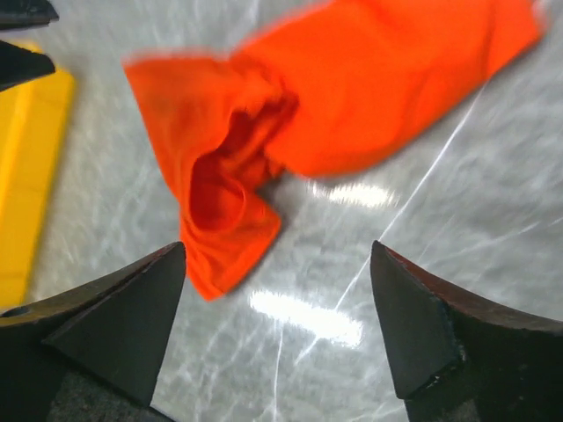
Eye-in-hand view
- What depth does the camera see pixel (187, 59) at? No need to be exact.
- 33 centimetres
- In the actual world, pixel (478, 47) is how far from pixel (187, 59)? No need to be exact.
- 25 centimetres
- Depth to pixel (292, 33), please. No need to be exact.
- 31 centimetres
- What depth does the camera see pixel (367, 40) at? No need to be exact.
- 28 centimetres
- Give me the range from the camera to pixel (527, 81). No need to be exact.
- 26 centimetres
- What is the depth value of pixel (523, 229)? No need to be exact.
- 25 centimetres
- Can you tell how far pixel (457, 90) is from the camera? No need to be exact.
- 26 centimetres
